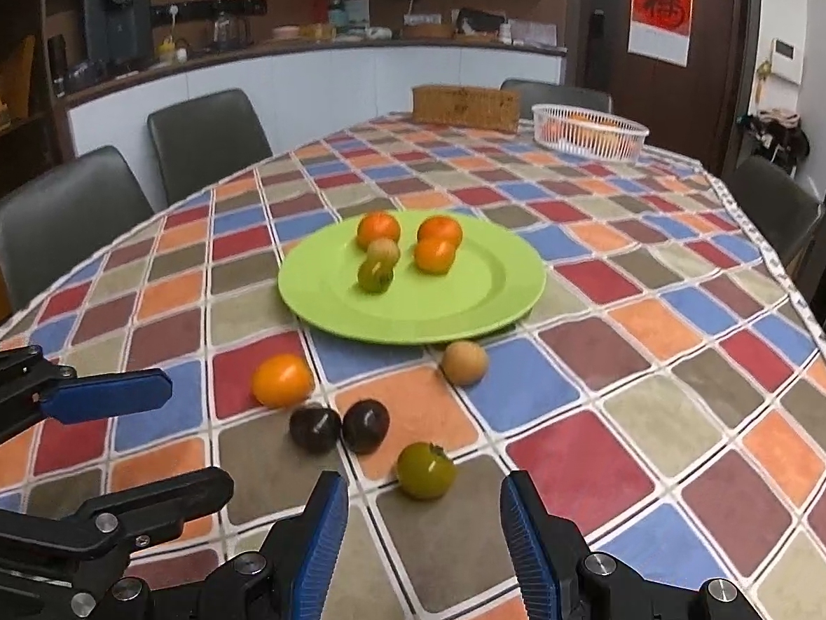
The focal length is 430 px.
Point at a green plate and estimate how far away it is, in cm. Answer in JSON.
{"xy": [493, 282], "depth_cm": 33.9}
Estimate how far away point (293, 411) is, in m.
0.244
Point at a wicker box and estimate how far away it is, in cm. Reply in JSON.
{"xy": [446, 105], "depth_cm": 86.1}
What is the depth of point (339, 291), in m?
0.329
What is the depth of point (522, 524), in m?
0.096
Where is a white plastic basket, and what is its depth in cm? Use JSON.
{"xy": [575, 130], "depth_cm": 72.5}
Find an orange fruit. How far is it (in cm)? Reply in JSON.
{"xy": [283, 380], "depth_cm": 23.2}
